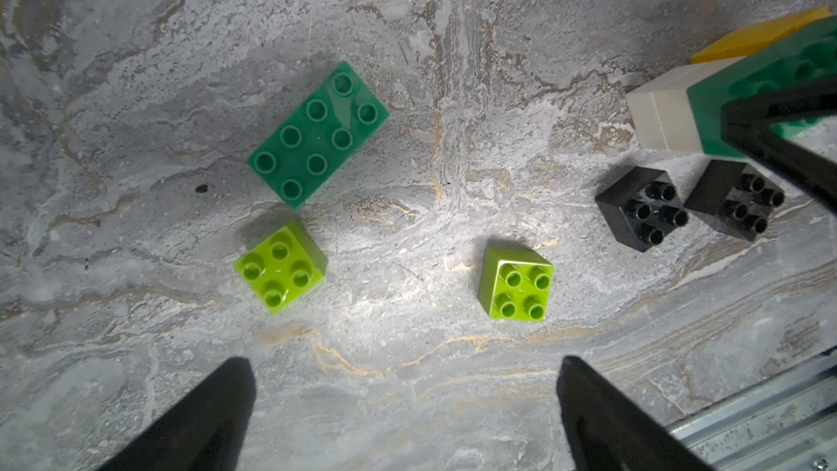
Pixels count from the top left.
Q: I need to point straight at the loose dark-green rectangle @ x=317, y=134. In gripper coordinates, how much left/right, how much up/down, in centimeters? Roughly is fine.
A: Shift 4cm left and 4cm up.
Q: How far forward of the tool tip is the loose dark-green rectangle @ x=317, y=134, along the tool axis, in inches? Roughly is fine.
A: Around 3in to go.
